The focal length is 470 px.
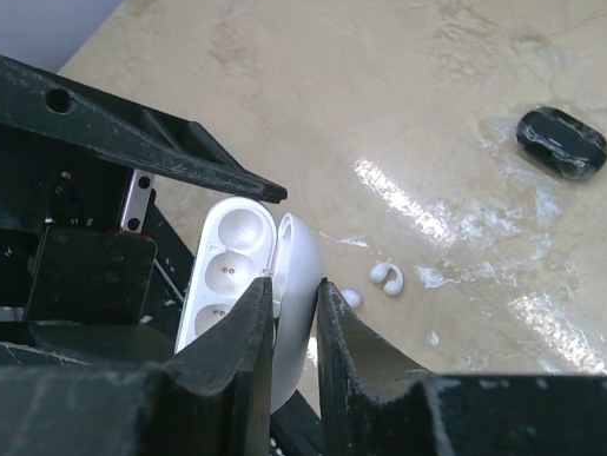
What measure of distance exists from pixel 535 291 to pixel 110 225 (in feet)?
0.946

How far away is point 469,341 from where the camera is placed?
1.116 feet

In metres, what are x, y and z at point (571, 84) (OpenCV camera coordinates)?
(0.214, -0.115, 0.370)

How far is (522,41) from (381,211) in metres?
0.189

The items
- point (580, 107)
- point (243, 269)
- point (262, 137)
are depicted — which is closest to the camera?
point (243, 269)

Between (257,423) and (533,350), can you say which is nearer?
(257,423)

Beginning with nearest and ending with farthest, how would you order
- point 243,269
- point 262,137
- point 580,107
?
point 243,269 < point 580,107 < point 262,137

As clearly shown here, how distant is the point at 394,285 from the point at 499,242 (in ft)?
0.283

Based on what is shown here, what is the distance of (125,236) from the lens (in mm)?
209

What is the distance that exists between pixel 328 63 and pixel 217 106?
0.416 ft

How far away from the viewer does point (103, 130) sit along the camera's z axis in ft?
0.507

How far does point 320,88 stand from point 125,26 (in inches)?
12.25

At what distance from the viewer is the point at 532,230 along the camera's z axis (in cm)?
34.8

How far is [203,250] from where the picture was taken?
148mm

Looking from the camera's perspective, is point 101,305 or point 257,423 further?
point 101,305

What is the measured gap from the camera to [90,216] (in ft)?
0.681

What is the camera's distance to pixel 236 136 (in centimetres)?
47.6

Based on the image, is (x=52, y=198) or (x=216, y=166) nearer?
(x=216, y=166)

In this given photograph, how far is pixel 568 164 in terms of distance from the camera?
0.333m

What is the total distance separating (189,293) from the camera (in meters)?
0.148

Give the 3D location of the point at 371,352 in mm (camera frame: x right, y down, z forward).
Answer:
(13, 23, 85)

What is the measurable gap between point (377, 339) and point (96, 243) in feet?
0.491

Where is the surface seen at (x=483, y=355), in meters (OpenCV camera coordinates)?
(0.131, 0.092, 0.334)
